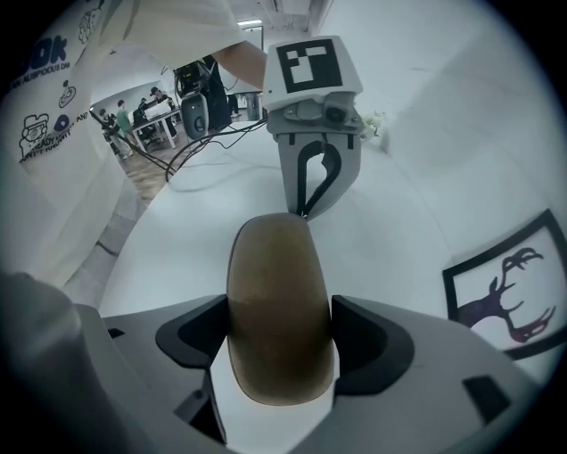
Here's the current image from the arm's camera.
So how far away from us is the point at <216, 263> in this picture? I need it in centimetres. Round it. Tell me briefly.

The point at <216, 263> sits about 15cm away.

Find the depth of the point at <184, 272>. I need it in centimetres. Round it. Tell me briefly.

Maybe 14cm.

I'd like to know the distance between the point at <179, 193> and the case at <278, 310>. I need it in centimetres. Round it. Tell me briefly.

That's roughly 27cm.

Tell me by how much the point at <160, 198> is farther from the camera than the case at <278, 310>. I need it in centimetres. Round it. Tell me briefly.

Something like 12cm.

